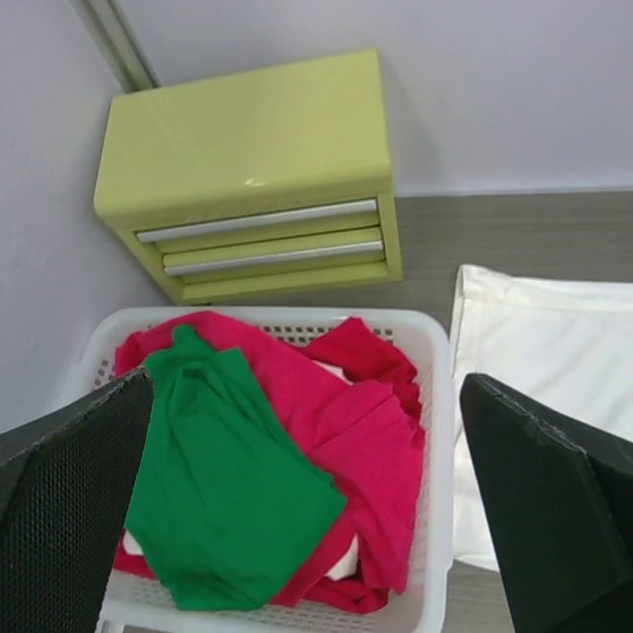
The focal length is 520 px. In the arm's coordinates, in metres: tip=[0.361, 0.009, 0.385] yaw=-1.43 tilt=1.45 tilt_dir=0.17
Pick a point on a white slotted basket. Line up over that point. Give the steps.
White slotted basket: pixel (135, 600)
Where the gripper would land: (390, 547)
Error right in the image ≈ -0.195 m
Error up in the image ≈ -0.033 m
Image right, in the arm's axes = (cos(yaw), sin(yaw)) = (cos(-1.43), sin(-1.43)) = (0.140, -0.990)
Image up, in the arm's axes = (-sin(yaw), cos(yaw)) = (0.990, 0.140)
Move = error right × image right + error up × image up = -0.195 × (0.140, -0.990) + (-0.033) × (0.990, 0.140) = (-0.060, 0.188) m
Target = tip + move = (0.361, 0.009) + (-0.060, 0.188) = (0.301, 0.197) m
Length of the move = √((-0.060)² + 0.188²) = 0.197 m
Lined up already (within 0.02 m)? 0.197 ≥ 0.02, so no
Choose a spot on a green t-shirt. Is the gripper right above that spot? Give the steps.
Green t-shirt: pixel (232, 508)
Where the gripper would land: (390, 547)
Error right in the image ≈ -0.118 m
Error up in the image ≈ 0.029 m
Image right, in the arm's axes = (cos(yaw), sin(yaw)) = (cos(-1.43), sin(-1.43)) = (0.140, -0.990)
Image up, in the arm's axes = (-sin(yaw), cos(yaw)) = (0.990, 0.140)
Move = error right × image right + error up × image up = -0.118 × (0.140, -0.990) + 0.029 × (0.990, 0.140) = (0.012, 0.121) m
Target = tip + move = (0.361, 0.009) + (0.012, 0.121) = (0.373, 0.130) m
Length of the move = √(0.012² + 0.121²) = 0.122 m
Lined up (within 0.02 m)? 0.122 ≥ 0.02, so no
